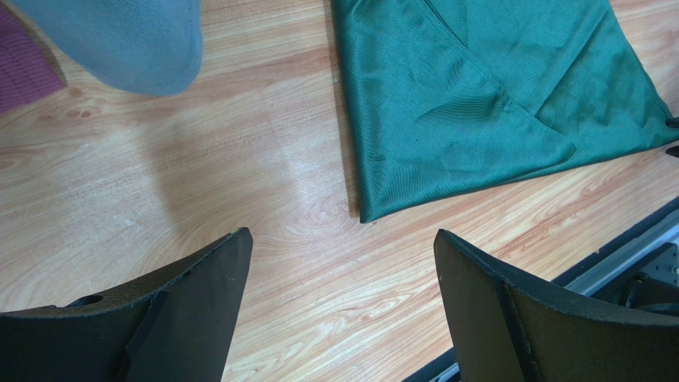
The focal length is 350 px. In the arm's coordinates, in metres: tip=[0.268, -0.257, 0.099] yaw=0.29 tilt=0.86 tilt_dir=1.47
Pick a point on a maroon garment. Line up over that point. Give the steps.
Maroon garment: at (29, 80)
Where the gripper would land: (288, 209)
Gap right in the image ≈ -0.130 m
Gap up in the image ≈ 0.071 m
Image right, in the arm's axes = (cos(yaw), sin(yaw)) = (cos(0.29), sin(0.29)) = (0.958, 0.286)
Image up, in the arm's axes = (-sin(yaw), cos(yaw)) = (-0.286, 0.958)
Move = gap right × image right + gap up × image up = -0.130 × (0.958, 0.286) + 0.071 × (-0.286, 0.958) = (-0.145, 0.031) m
Target = tip + move = (0.268, -0.257) + (-0.145, 0.031) = (0.123, -0.226) m
Length of the move = √((-0.145)² + 0.031²) = 0.148 m
Lined up before the move (within 0.02 m)? 0.148 ≥ 0.02, so no
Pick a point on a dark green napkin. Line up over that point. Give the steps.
Dark green napkin: at (501, 94)
Where the gripper would land: (288, 209)
Gap right in the image ≈ 0.186 m
Gap up in the image ≈ 0.092 m
Image right, in the arm's axes = (cos(yaw), sin(yaw)) = (cos(0.29), sin(0.29)) = (0.958, 0.286)
Image up, in the arm's axes = (-sin(yaw), cos(yaw)) = (-0.286, 0.958)
Move = gap right × image right + gap up × image up = 0.186 × (0.958, 0.286) + 0.092 × (-0.286, 0.958) = (0.152, 0.141) m
Target = tip + move = (0.268, -0.257) + (0.152, 0.141) = (0.420, -0.116) m
Length of the move = √(0.152² + 0.141²) = 0.207 m
Lined up before the move (within 0.02 m)? 0.207 ≥ 0.02, so no
